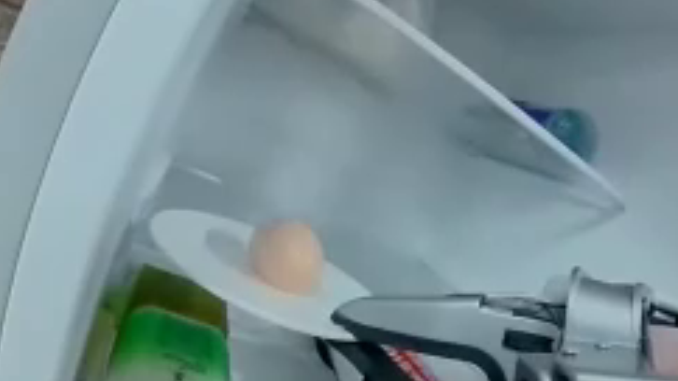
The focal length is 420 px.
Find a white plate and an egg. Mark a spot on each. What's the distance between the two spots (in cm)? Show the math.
White plate: pixel (211, 247), depth ≈ 23.1 cm
Egg: pixel (284, 247), depth ≈ 23.8 cm
Gap across the image ≈ 4.2 cm
Depth gap = 23.8 - 23.1 = 0.7 cm
Total distance = sqrt(gap across the image^2 + depth gap^2) = sqrt(4.2^2 + 0.7^2) = 4.3 cm
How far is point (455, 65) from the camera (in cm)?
28.1
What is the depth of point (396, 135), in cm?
58.8
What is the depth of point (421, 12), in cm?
45.3
